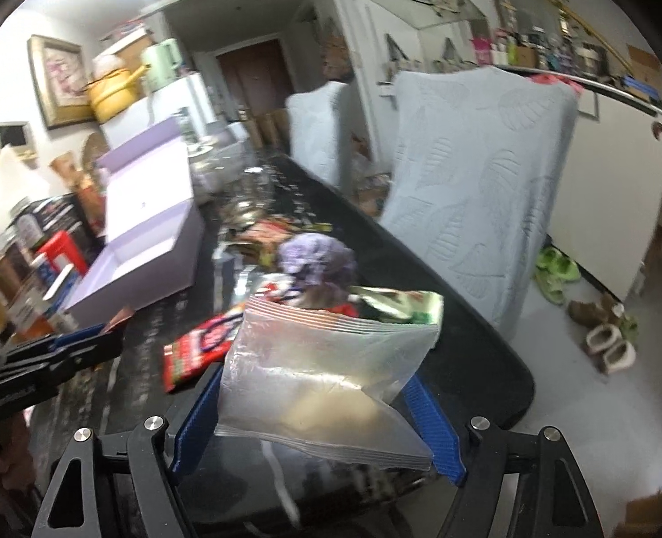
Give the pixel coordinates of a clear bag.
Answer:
(323, 379)

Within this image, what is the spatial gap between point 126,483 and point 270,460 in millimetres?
138

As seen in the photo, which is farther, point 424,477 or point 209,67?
point 209,67

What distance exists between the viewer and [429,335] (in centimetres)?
10.7

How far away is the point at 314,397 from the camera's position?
3.89 inches

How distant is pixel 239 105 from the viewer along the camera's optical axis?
10.803ft

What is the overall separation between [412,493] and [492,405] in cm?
7.6

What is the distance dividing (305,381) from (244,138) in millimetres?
765

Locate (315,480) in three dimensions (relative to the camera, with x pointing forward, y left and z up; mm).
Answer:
(126, 8, -124)

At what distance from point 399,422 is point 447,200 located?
0.488 metres

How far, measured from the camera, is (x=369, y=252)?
0.300 meters

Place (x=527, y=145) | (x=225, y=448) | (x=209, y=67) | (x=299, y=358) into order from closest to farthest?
(x=299, y=358) < (x=225, y=448) < (x=527, y=145) < (x=209, y=67)

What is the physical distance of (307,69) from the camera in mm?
2904

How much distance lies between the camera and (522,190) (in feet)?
1.122

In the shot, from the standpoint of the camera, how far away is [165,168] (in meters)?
0.490

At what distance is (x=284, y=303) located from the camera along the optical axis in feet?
0.726

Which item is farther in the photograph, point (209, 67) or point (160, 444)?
point (209, 67)

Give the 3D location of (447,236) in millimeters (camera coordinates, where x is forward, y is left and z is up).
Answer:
(493, -224, 65)
